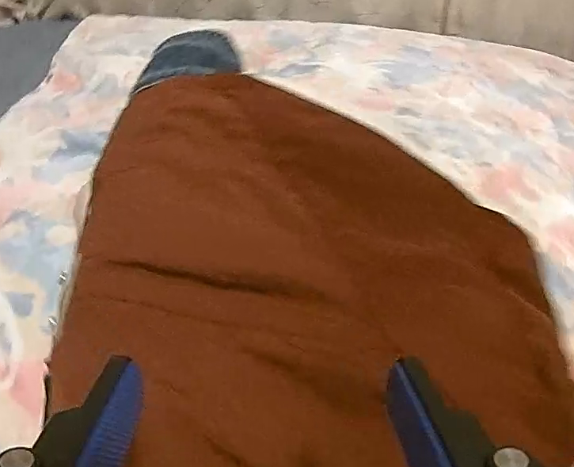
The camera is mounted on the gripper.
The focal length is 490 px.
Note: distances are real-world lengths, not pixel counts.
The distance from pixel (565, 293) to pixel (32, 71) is 99 cm.
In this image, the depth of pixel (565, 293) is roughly 55 cm.
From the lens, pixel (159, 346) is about 19 cm away.
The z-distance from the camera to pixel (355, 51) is 102 cm.
